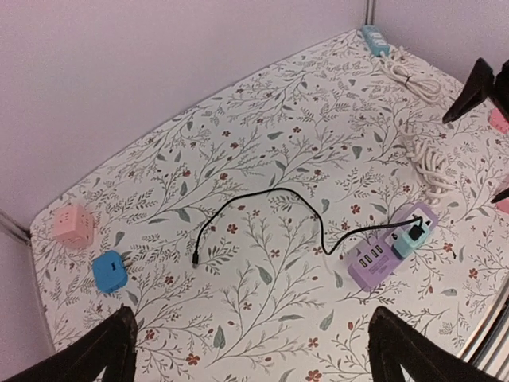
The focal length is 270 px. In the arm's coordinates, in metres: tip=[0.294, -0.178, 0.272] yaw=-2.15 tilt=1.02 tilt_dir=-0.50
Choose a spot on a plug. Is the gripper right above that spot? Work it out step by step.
Plug: pixel (409, 237)
Spot straight below the gripper: (277, 340)
Error right in the picture ≈ 0.171 m
Error up in the picture ≈ 0.102 m
Picture right, in the arm's axes = (cos(yaw), sin(yaw)) = (cos(-2.15), sin(-2.15)) = (-0.547, -0.837)
Picture up, in the arm's axes = (-sin(yaw), cos(yaw)) = (0.837, -0.547)
Move = error right · picture right + error up · picture up = 0.171 · (-0.547, -0.837) + 0.102 · (0.837, -0.547) = (-0.008, -0.199) m
Target = tip + move = (0.294, -0.178) + (-0.008, -0.199) = (0.286, -0.377) m
Distance to move = √((-0.008)² + (-0.199)²) = 0.199 m
Lined up (within 0.02 m)? 0.199 ≥ 0.02, so no
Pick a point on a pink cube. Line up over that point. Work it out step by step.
Pink cube: pixel (71, 224)
Spot straight below the gripper: (277, 340)
Error right in the picture ≈ -0.344 m
Error up in the picture ≈ 0.157 m
Picture right, in the arm's axes = (cos(yaw), sin(yaw)) = (cos(-2.15), sin(-2.15)) = (-0.547, -0.837)
Picture up, in the arm's axes = (-sin(yaw), cos(yaw)) = (0.837, -0.547)
Move = error right · picture right + error up · picture up = -0.344 · (-0.547, -0.837) + 0.157 · (0.837, -0.547) = (0.320, 0.202) m
Target = tip + move = (0.294, -0.178) + (0.320, 0.202) = (0.614, 0.024) m
Distance to move = √(0.320² + 0.202²) = 0.378 m
Lined up to begin with (within 0.02 m)? 0.378 ≥ 0.02, so no
